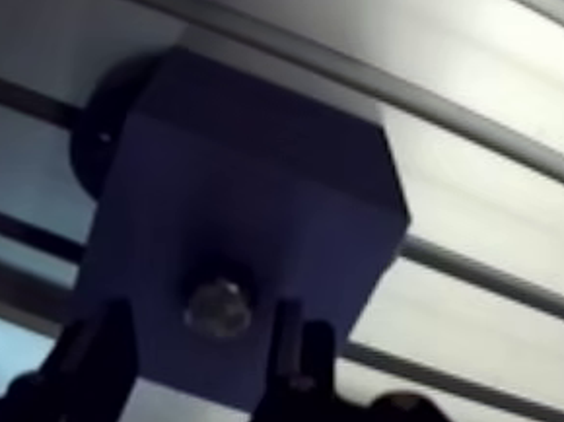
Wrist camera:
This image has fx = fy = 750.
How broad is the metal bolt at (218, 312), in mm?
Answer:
17 millimeters
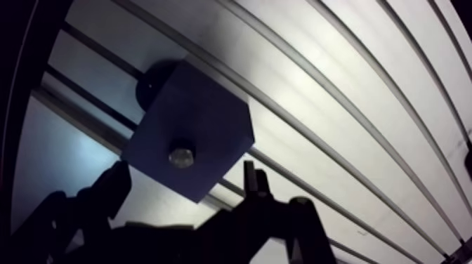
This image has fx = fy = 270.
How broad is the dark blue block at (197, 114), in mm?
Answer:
72 millimeters
